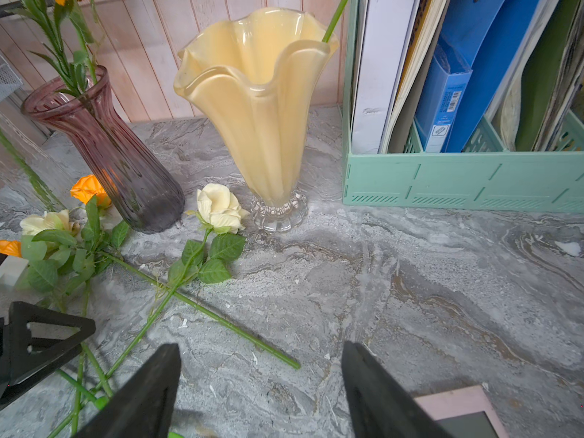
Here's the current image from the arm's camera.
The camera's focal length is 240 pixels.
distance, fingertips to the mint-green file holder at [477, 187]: 34.8 cm.
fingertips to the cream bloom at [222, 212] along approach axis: 25.3 cm.
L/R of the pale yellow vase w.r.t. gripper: Left.
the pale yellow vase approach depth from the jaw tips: 25.2 cm.
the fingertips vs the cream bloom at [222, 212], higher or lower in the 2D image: Lower.
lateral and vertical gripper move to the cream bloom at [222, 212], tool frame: 6.1 cm left, 6.4 cm down.
